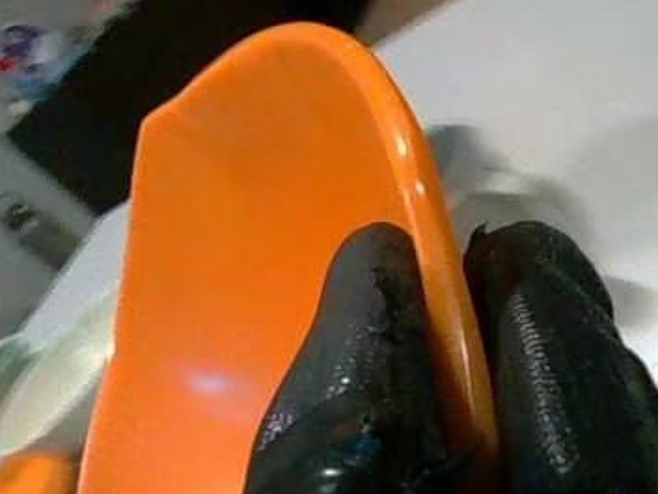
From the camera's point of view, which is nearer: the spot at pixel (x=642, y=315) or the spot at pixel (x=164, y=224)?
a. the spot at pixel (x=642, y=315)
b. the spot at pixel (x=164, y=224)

b

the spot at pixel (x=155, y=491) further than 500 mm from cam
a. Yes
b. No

b

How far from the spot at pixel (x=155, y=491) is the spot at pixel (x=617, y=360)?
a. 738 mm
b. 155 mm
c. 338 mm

b

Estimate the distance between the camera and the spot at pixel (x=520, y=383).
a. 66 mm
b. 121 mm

a

